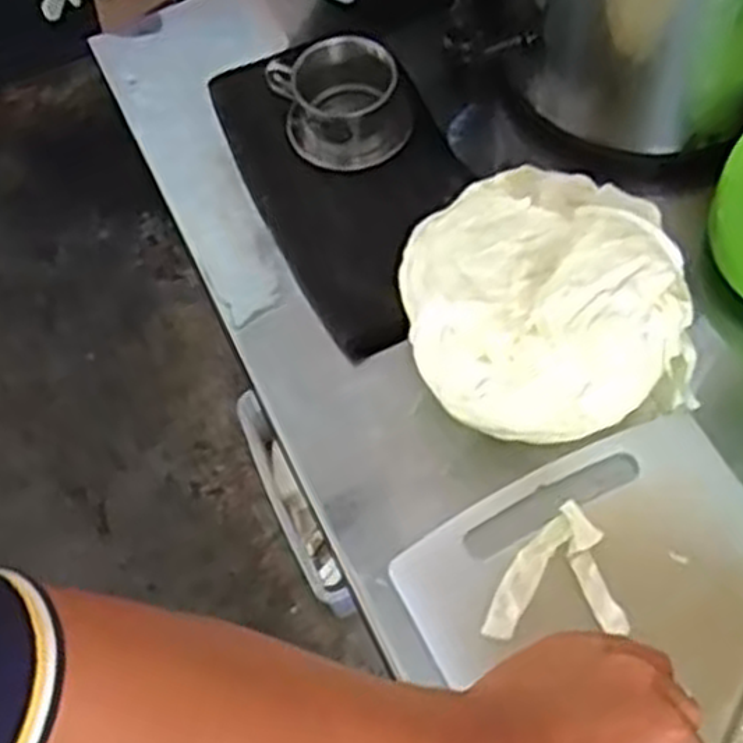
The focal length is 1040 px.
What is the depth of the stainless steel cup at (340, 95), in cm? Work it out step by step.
Opposite edges: (323, 38), (370, 170)
True size ~ 10.1 cm
Apparent size = sqrt((370 - 323)**2 + (170 - 38)**2) = 140 px
Distance = focal length * true size / apparent size = 1040 * 10.1 / 140 = 75.0 cm
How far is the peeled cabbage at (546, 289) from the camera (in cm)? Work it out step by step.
Opposite edges: (402, 305), (693, 305)
True size ~ 17.5 cm
Apparent size = 693 - 402 = 291 px
Distance = focal length * true size / apparent size = 1040 * 17.5 / 291 = 62.5 cm
